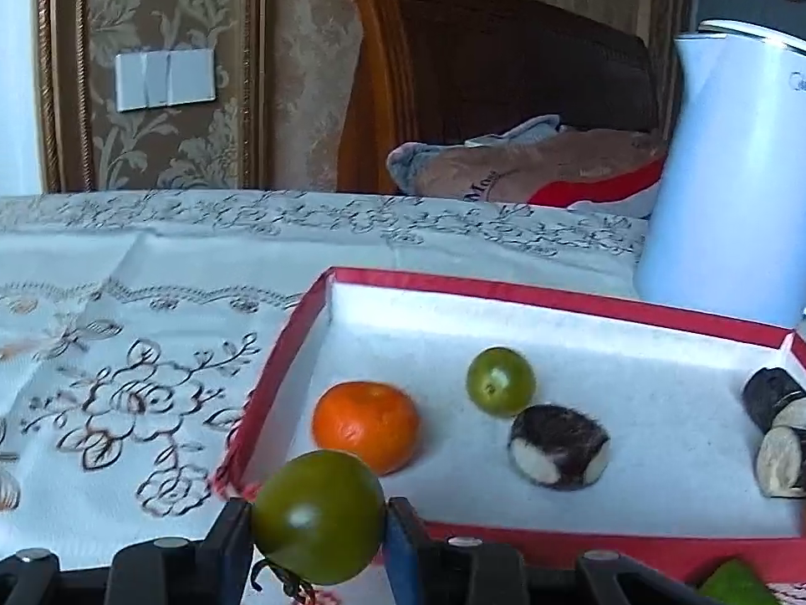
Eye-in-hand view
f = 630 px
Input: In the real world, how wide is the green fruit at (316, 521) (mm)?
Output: about 32 mm
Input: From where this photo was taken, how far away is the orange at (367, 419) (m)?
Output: about 0.242 m
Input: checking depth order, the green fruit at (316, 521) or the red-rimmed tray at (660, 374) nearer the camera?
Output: the green fruit
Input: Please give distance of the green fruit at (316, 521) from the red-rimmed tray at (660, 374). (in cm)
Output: about 27.9 cm
